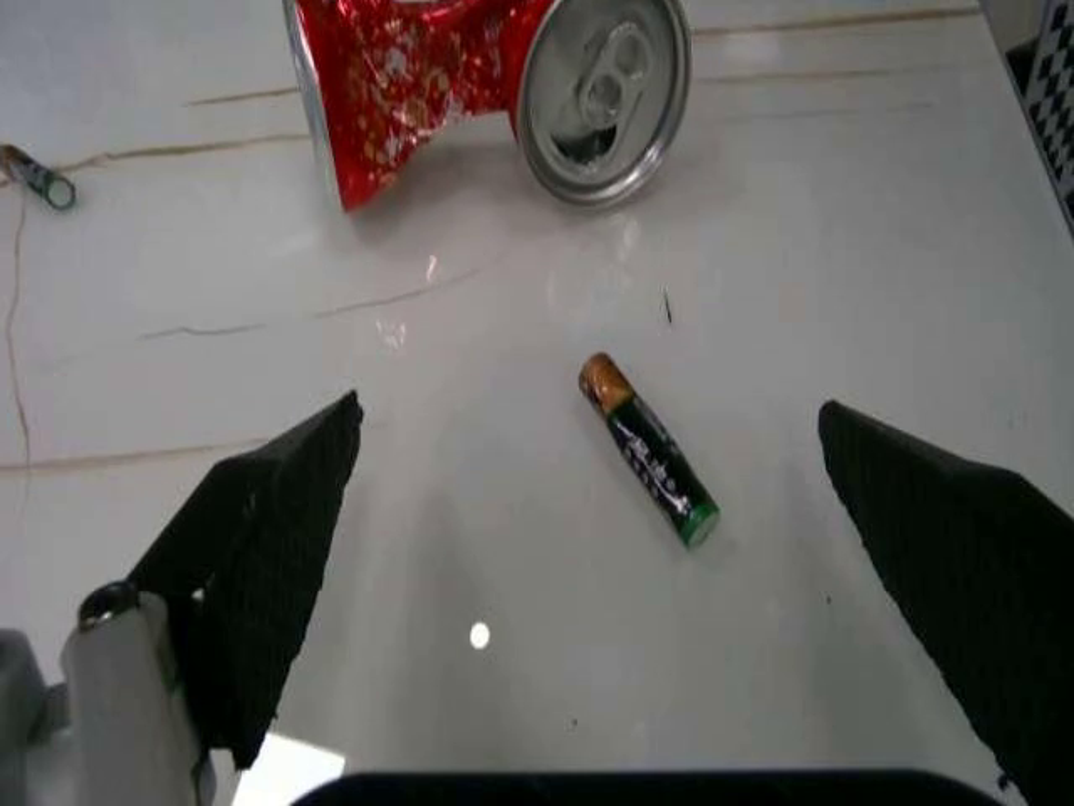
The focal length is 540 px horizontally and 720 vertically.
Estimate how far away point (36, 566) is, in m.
0.147
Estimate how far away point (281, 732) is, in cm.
12.1
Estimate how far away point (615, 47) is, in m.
0.164
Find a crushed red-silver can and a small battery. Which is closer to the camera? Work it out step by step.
Crushed red-silver can: pixel (485, 76), depth ≈ 17.7 cm
Small battery: pixel (651, 449), depth ≈ 13.3 cm
Comparison: 13.3 < 17.7
Answer: small battery
